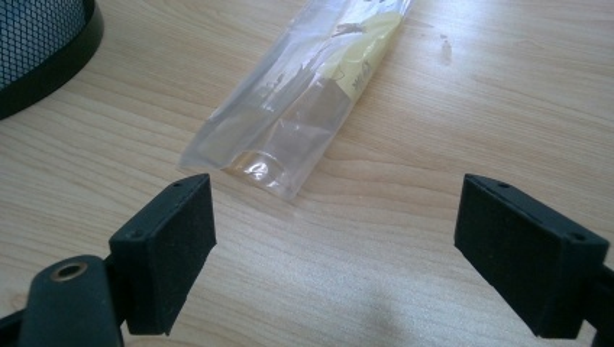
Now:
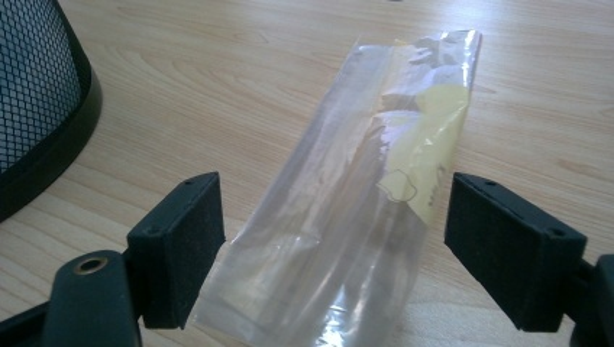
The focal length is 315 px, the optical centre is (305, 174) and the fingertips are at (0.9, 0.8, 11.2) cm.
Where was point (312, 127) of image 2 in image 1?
[277, 48]
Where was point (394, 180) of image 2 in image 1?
[328, 68]
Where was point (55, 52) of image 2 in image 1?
out of view
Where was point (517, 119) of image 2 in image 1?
[447, 46]
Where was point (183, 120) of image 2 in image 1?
[172, 42]
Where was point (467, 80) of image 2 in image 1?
[403, 9]
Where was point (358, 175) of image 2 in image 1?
[306, 74]
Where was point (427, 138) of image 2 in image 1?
[362, 46]
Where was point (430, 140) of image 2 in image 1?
[363, 48]
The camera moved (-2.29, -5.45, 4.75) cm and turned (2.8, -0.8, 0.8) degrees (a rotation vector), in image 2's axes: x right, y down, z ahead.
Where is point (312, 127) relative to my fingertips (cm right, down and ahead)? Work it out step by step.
Match in image 1: (277, 48)
Lens distortion: small
Without the rotation = (277, 48) rotated by (-2.8, 0.8, -0.8) degrees = (280, 66)
Shift in y = 66 - 127 = -61 px
Pixels from centre = 66 - 174 = -108 px
Depth = (focal length × move down - pixels from centre × move ahead) / shift = (315 × (-5.45) - (-108) × 4.75) / (-61) = (-1716.75 - (-513)) / (-61) = -1203.75 / (-61) = 19.7 cm
Right of the camera = (x - centre x) × depth / focal length = (312 - 305) × 19.7 / 315 = 0.4 cm
Down from the camera = (y - centre y) × depth / focal length = (127 - 174) × 19.7 / 315 = -2.9 cm
From the fingertips = (right, down, depth) - fingertips = (0.4, -2.9, 19.7) - (0.9, 0.8, 11.2) = (-0.5, -3.7, 8.5) cm
Is that point where the fingertips would close? no
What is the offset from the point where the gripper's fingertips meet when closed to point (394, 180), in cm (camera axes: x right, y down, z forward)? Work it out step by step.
Match in image 1: (328, 68)
Lens distortion: small
Without the rotation = (328, 68) rotated by (-2.8, 0.8, -0.8) degrees = (331, 84)
Shift in y = 84 - 180 = -96 px
Pixels from centre = 84 - 174 = -90 px
Depth = (focal length × move down - pixels from centre × move ahead) / shift = (315 × (-5.45) - (-90) × 4.75) / (-96) = (-1716.75 - (-427.5)) / (-96) = -1289.25 / (-96) = 13.4 cm
Right of the camera = (x - centre x) × depth / focal length = (394 - 305) × 13.4 / 315 = 3.8 cm
Down from the camera = (y - centre y) × depth / focal length = (180 - 174) × 13.4 / 315 = 0.3 cm
From the fingertips = (right, down, depth) - fingertips = (3.8, 0.3, 13.4) - (0.9, 0.8, 11.2) = (2.9, -0.5, 2.2) cm
Is that point where the fingertips would close? no
